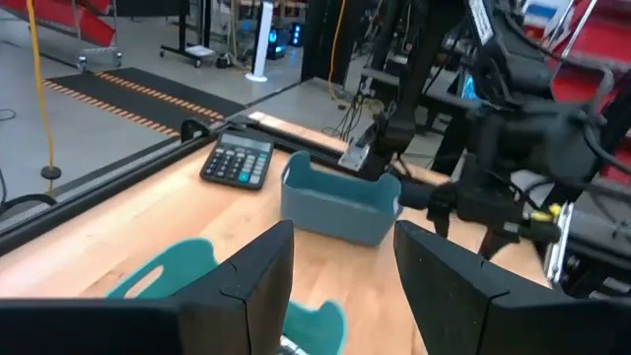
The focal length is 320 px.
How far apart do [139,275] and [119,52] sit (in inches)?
160.42

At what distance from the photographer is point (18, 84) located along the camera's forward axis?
2.592 m

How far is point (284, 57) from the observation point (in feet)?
17.520

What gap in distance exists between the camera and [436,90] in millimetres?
1069

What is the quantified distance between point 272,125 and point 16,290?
60.0cm

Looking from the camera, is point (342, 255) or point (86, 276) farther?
point (342, 255)

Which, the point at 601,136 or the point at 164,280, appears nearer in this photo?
the point at 164,280

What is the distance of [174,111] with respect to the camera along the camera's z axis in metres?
2.786

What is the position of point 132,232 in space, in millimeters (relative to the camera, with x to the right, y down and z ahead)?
(-263, 73, 450)

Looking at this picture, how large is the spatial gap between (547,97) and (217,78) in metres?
3.928

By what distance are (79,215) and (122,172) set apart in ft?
0.340

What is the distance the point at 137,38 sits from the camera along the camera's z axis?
4.522m

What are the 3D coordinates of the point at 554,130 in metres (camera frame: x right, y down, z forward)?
(0.224, -0.047, 0.299)

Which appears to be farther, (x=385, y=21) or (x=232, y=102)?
(x=232, y=102)

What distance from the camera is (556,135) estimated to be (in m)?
0.299

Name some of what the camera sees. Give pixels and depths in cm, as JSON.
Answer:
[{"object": "table", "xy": [335, 264], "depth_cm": 48.4}]

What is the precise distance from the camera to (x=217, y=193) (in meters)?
0.570

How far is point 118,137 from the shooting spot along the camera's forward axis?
2227 millimetres
